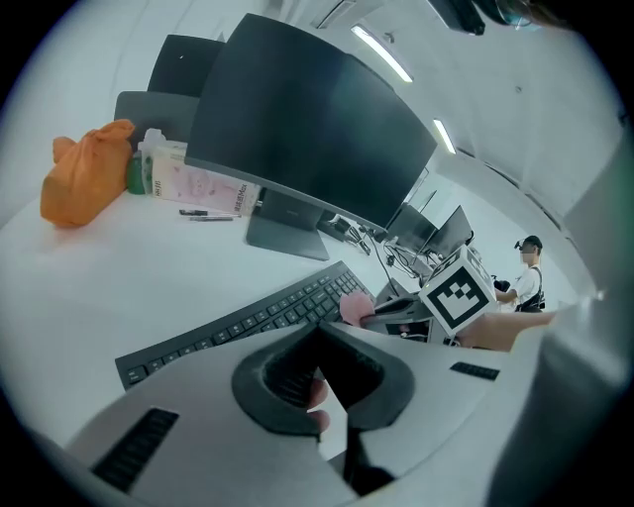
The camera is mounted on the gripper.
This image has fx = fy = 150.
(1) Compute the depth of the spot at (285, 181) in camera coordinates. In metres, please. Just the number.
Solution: 0.290
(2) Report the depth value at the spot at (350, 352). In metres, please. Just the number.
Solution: 0.074
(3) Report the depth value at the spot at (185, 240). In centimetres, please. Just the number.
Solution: 22.7
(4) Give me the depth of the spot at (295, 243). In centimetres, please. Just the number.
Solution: 37.5
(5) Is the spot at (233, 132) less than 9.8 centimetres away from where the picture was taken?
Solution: no
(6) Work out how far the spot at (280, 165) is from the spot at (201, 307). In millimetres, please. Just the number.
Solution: 278
